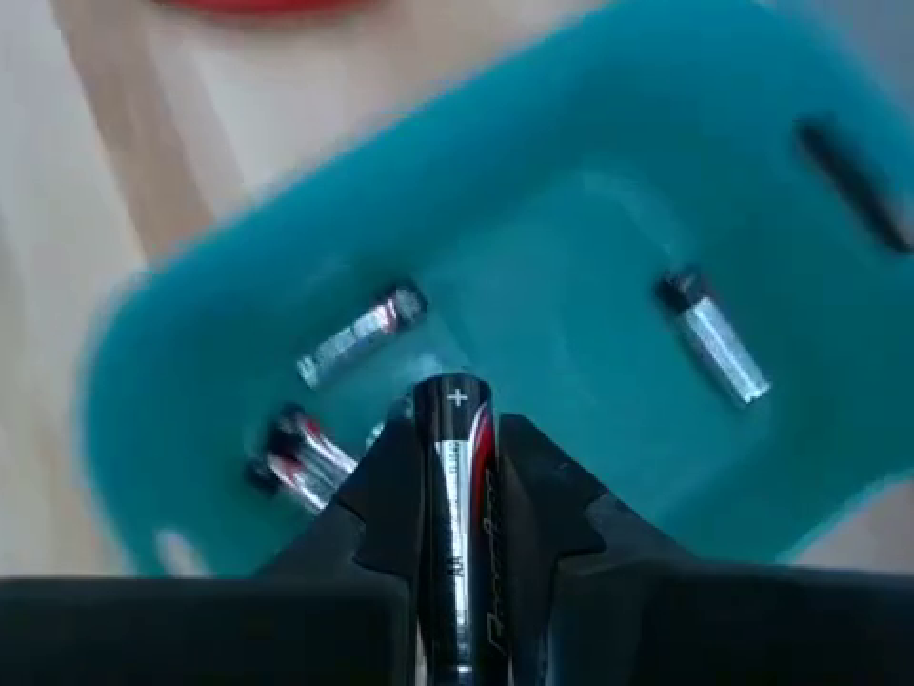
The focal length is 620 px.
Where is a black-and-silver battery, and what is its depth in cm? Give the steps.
Pixel: (684, 294)
Edges: (673, 275), (753, 400)
Apparent size = √((753 - 673)² + (400 - 275)²) = 148 px
True size ≈ 5.1 cm
Distance from the camera = focal length × true size / apparent size = 620 × 5.1 / 148 = 21.4 cm
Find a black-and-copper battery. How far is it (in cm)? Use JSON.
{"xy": [465, 610], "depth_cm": 7.8}
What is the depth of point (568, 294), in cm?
22.3
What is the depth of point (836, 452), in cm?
19.2
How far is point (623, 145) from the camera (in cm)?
22.1
